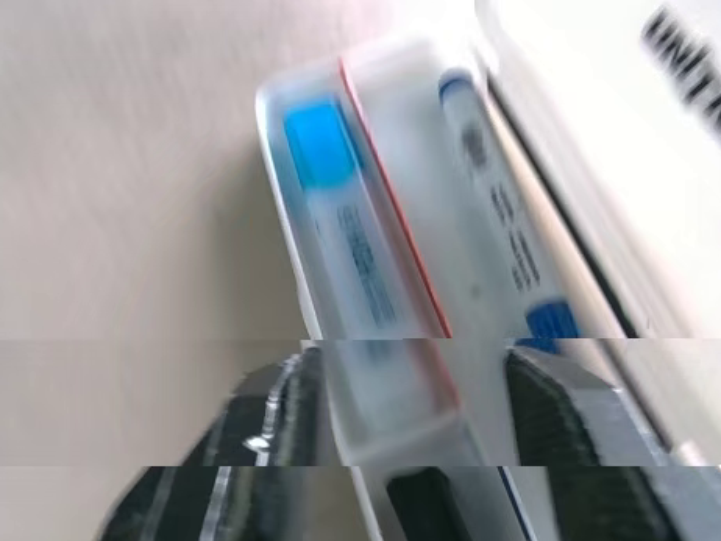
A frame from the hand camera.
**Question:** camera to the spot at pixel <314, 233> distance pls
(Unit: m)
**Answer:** The spot at pixel <314, 233> sits about 0.193 m away.

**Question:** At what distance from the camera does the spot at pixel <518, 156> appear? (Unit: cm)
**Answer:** Maybe 18.6 cm.

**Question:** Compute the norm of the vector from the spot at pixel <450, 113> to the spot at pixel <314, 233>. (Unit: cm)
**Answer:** 6.1 cm or so.

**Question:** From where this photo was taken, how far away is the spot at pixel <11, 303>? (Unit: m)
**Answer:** Roughly 0.235 m.

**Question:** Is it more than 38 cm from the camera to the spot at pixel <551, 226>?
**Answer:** no

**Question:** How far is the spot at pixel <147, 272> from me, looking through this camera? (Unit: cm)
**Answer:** Maybe 23.1 cm.

